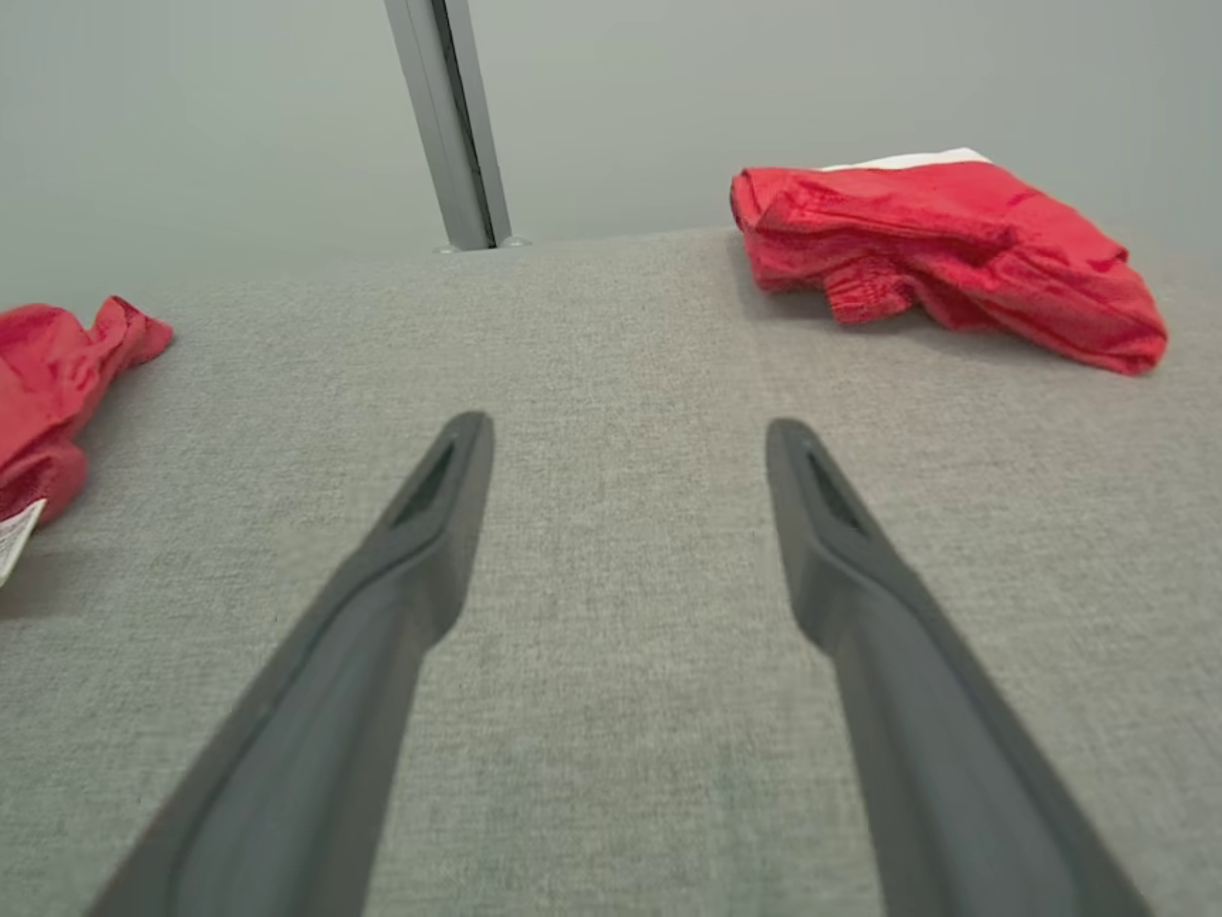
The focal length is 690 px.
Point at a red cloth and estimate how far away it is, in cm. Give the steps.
Location: (941, 236)
Edges: (731, 209), (1144, 284)
Span in pixels = √((1144 - 731)² + (284 - 209)²) = 420 px
Physical span ≈ 15.6 cm
Depth = focal length × physical span / span in pixels = 690 × 15.6 / 420 = 25.6 cm
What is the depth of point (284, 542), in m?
0.206
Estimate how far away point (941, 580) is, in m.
0.181
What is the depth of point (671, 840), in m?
0.139
